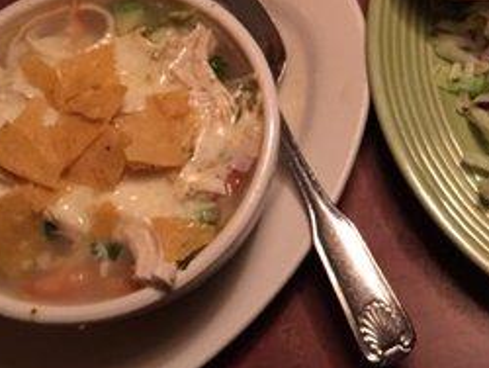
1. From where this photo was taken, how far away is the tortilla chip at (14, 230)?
It's roughly 52.3 cm from the lens.
